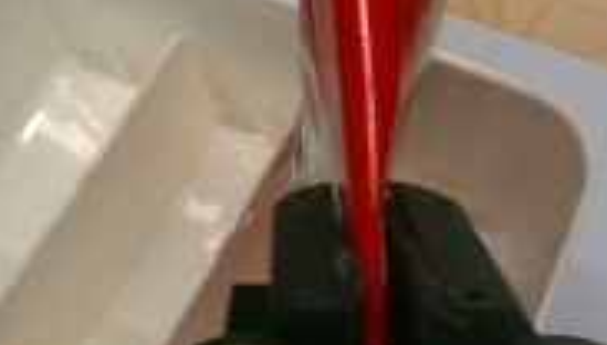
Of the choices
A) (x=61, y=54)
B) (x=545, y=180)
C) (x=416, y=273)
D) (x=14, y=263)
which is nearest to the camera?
(x=416, y=273)

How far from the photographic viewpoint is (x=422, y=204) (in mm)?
105

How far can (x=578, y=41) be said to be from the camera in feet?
1.073

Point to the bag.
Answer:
[379,8]

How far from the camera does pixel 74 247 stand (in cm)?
25.1

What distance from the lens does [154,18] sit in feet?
0.905

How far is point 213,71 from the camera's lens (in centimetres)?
28.3

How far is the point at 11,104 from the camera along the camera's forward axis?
0.316 metres

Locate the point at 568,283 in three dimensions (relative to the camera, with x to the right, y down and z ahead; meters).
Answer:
(0.100, 0.042, 0.269)

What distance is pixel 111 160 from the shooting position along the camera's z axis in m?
0.254

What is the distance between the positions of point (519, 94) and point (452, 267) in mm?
128

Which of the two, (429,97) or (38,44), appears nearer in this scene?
(429,97)

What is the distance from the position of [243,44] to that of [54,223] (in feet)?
0.293

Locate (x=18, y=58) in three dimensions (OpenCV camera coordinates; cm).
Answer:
(-12.2, -4.9, 31.0)

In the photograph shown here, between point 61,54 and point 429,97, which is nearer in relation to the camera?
point 429,97

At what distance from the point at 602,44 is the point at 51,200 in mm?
252

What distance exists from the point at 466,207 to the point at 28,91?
19.7 centimetres

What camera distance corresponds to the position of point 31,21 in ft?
1.010
